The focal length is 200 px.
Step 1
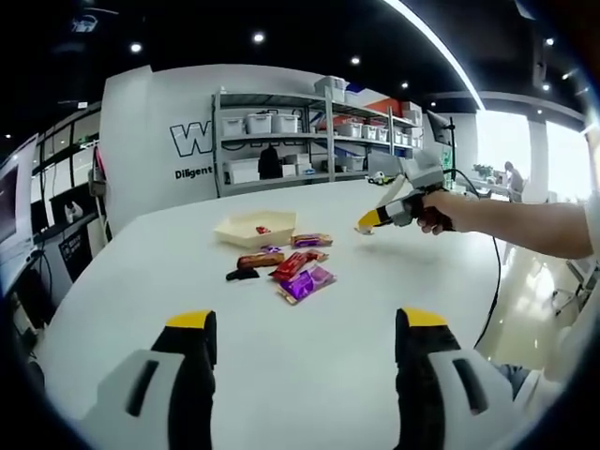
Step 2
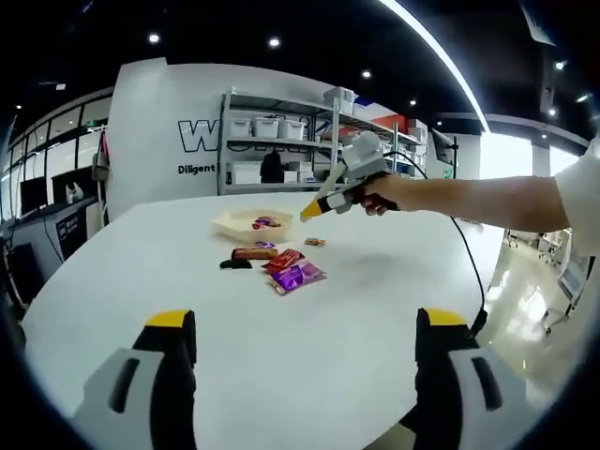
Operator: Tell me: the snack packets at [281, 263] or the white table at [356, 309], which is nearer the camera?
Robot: The white table.
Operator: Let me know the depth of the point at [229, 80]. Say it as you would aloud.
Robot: Two hundred thirteen centimetres.
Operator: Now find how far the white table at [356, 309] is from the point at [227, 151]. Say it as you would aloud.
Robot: Two hundred sixty-nine centimetres.
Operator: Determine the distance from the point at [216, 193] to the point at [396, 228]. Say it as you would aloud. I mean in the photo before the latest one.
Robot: Two hundred fifty-five centimetres.
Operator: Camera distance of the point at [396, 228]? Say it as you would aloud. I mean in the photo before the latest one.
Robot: Forty-nine centimetres.
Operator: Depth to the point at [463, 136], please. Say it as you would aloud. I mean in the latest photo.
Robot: Three hundred sixty-nine centimetres.
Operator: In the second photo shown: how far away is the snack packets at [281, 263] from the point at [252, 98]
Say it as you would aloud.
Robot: Two hundred forty-one centimetres.
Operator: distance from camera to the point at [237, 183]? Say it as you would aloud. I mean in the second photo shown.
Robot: Two hundred seventeen centimetres.
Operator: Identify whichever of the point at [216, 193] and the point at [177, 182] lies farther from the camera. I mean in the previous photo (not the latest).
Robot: The point at [216, 193].
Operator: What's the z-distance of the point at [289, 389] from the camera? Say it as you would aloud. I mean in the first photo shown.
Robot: Thirteen centimetres.
